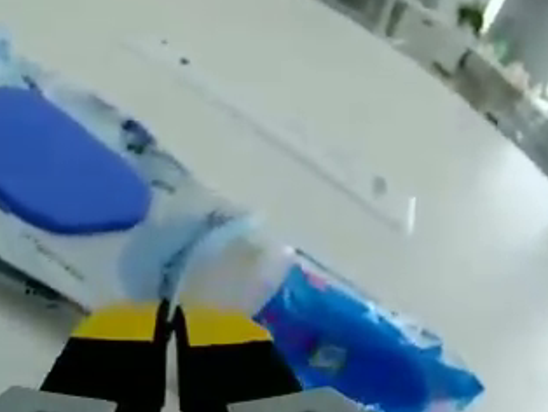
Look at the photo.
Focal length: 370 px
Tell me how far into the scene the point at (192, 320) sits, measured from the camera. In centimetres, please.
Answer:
about 9.5 cm
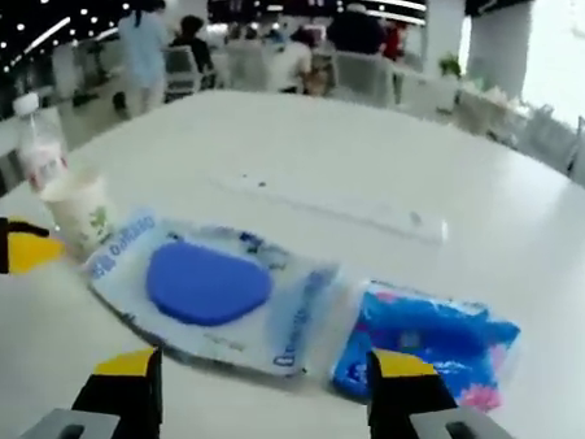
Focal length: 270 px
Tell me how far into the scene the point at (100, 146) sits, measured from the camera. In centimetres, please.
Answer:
about 49.1 cm
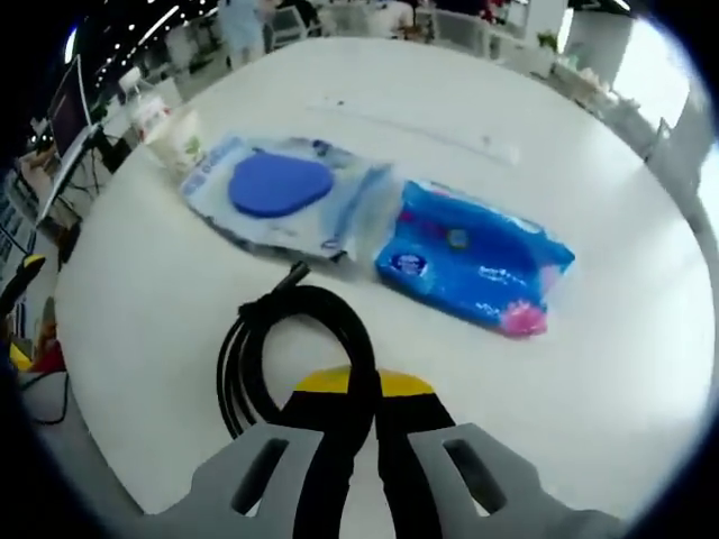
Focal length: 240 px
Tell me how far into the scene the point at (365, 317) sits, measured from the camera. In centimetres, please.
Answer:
about 14.9 cm
